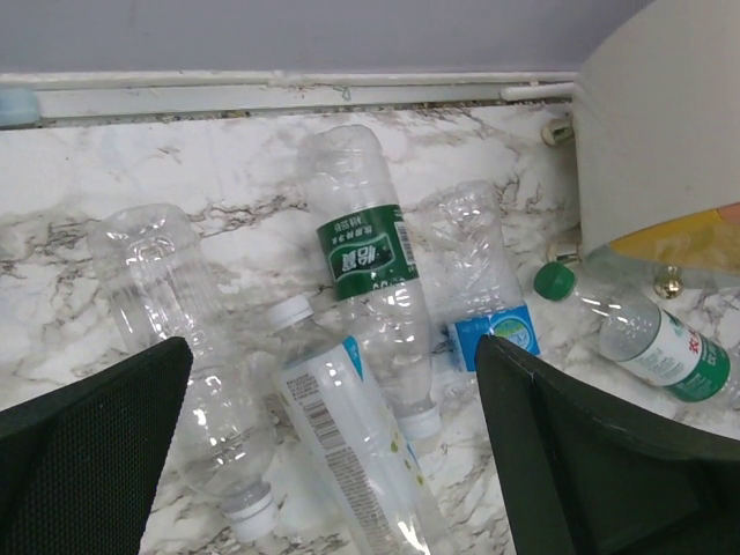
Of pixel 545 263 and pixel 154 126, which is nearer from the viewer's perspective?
pixel 154 126

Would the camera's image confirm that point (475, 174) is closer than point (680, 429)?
No

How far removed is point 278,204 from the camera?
385 millimetres

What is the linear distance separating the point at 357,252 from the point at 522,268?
191 millimetres

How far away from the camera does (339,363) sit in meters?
0.32

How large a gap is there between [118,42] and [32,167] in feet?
0.33

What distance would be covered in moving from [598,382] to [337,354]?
0.945ft

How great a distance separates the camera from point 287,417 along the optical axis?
1.174 ft

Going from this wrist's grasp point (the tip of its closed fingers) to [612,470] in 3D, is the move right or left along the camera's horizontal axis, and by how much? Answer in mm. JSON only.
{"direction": "right", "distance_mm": 47}

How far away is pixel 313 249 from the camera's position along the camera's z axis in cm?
39.0

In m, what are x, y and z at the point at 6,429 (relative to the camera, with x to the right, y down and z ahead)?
(-0.059, 0.025, 0.078)

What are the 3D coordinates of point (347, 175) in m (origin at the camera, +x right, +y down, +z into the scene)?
(-0.016, -0.072, 0.354)

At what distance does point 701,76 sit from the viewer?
1.064ft

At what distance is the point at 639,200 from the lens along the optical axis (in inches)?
13.92

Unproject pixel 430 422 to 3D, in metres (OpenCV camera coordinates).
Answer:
(0.043, 0.103, 0.356)

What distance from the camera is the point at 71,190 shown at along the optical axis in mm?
330

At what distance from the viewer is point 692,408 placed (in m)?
0.52

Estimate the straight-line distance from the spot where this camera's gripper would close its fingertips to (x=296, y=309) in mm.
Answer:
185

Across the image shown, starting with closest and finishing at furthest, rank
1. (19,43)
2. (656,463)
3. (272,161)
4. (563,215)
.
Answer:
(656,463)
(19,43)
(272,161)
(563,215)

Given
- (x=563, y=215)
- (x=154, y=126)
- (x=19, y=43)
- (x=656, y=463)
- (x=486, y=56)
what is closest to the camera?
(x=656, y=463)

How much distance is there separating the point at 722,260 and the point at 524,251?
150 mm

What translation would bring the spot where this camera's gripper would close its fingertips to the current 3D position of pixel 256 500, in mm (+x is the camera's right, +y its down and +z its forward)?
(-58, 115, 152)

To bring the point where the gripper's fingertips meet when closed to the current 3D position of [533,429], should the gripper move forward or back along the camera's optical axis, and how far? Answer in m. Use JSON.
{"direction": "back", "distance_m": 0.042}

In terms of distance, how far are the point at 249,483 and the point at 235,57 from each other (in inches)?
11.97

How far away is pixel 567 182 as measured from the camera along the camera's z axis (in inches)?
19.89
